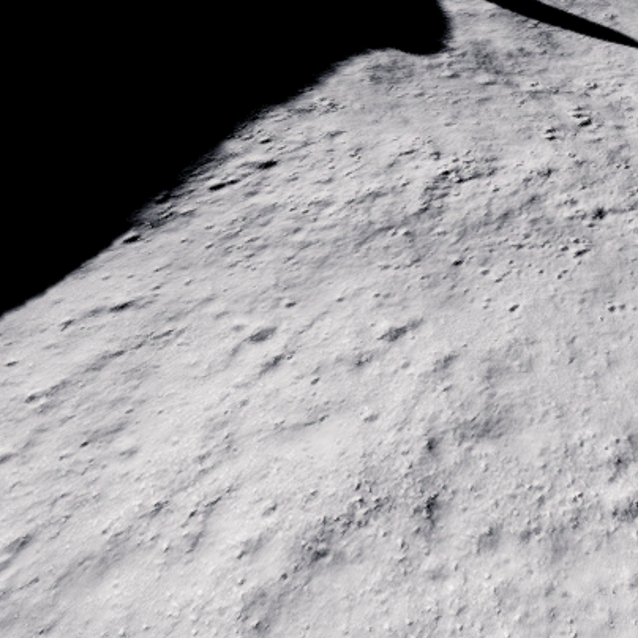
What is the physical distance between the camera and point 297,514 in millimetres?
9906

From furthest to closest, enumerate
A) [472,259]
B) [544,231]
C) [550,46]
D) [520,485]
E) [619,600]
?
[550,46], [544,231], [472,259], [520,485], [619,600]

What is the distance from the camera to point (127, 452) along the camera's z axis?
35.9 ft

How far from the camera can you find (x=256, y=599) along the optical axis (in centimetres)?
892

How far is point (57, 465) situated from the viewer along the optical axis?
1069 centimetres

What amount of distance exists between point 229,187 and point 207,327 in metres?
6.84

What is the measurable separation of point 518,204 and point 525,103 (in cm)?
1087

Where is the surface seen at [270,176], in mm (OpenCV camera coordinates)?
(-1818, -5469, 18682)

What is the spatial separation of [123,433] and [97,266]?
19.8ft

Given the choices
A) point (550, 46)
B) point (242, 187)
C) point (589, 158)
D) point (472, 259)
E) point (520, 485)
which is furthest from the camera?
point (550, 46)

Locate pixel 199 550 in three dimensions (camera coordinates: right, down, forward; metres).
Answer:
(-2.09, 4.00, 9.51)

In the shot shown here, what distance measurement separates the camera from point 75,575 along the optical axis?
927cm

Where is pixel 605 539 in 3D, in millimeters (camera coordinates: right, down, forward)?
(5103, 3852, 9332)

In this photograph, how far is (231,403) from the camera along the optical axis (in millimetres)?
11753

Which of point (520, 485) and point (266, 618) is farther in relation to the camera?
point (520, 485)

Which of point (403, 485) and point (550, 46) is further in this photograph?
point (550, 46)

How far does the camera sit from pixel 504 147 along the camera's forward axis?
20.7m

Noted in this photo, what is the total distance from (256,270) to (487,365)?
277 inches

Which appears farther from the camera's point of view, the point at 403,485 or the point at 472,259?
the point at 472,259

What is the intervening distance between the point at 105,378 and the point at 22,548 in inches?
150

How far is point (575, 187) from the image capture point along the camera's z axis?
60.7ft

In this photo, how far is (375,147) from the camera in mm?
20359

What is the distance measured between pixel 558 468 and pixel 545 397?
175 centimetres
